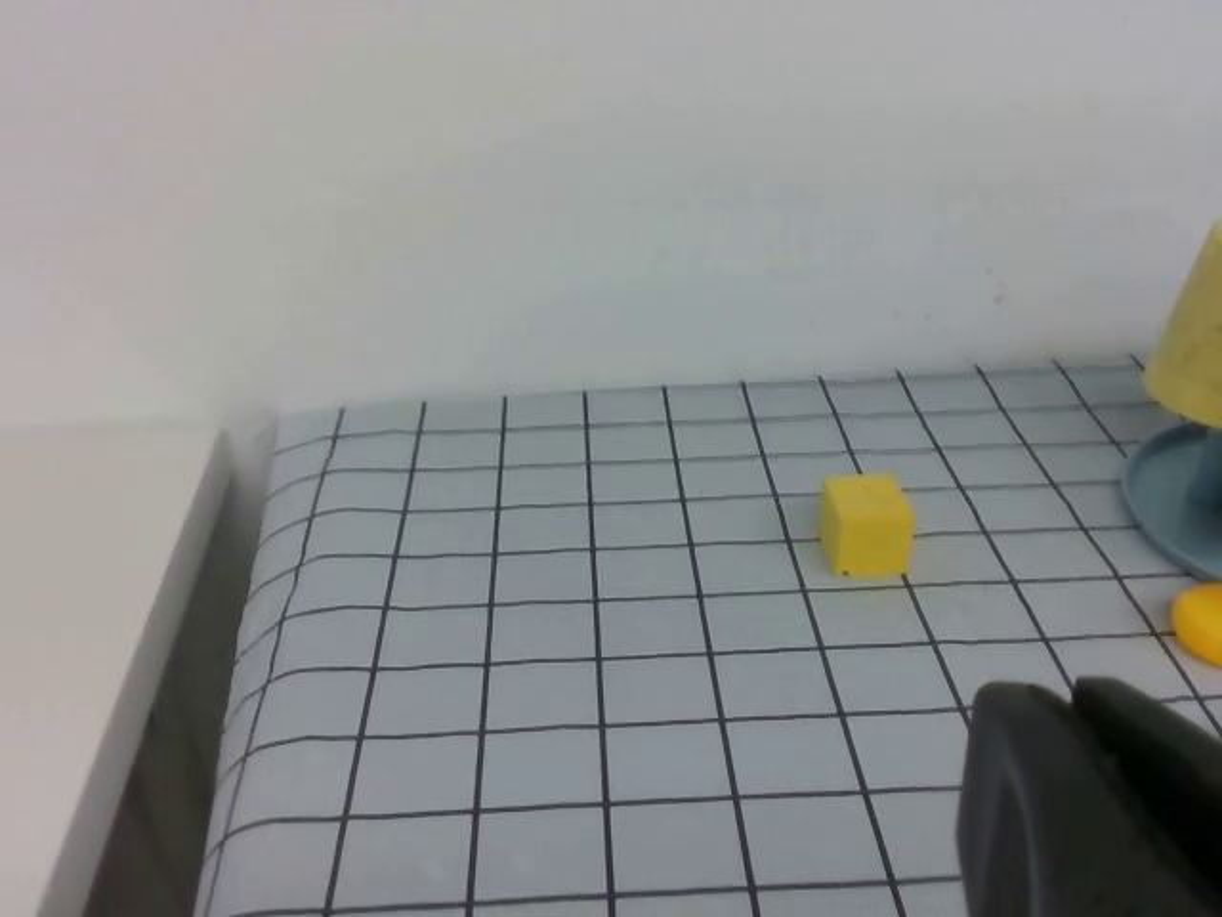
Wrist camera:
In this picture, how far from the camera is the yellow block, in cm?
Answer: 50.2 centimeters
How far should the jaws open to grab the yellow block, in cm?
Answer: 4.2 centimeters
